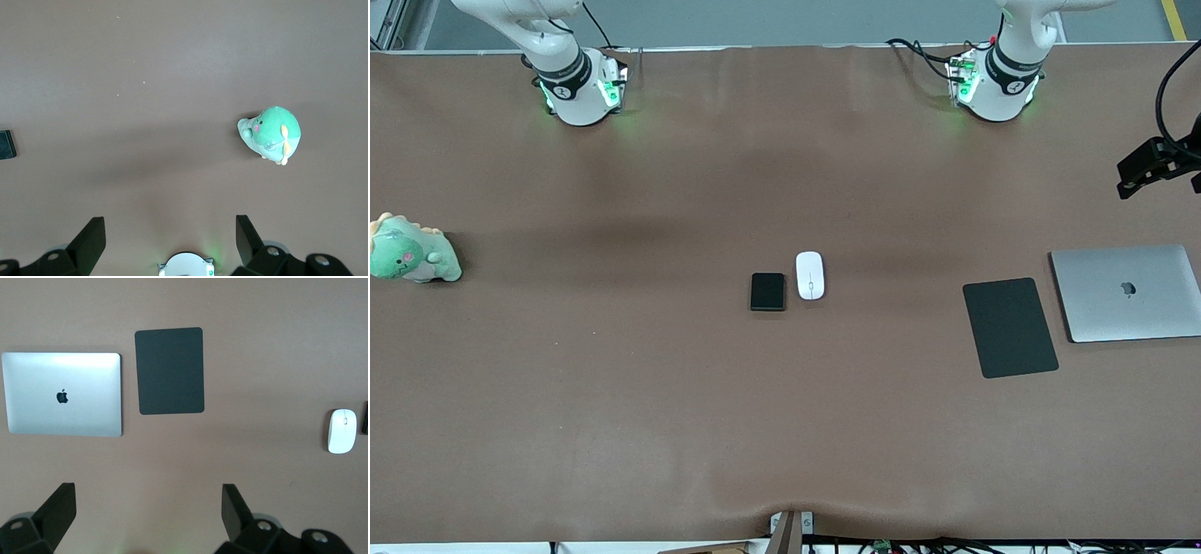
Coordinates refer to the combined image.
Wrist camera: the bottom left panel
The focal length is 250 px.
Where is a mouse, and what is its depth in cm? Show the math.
Location: (341, 430)
Opposite edges: (340, 452), (344, 409)
Size in the image = √((344 − 340)² + (452 − 409)²) = 43 px
True size ≈ 11.0 cm
Depth = focal length × true size / size in the image = 250 × 11.0 / 43 = 64.0 cm
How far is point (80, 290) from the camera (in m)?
0.595
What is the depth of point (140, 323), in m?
0.599
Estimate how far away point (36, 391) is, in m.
0.633
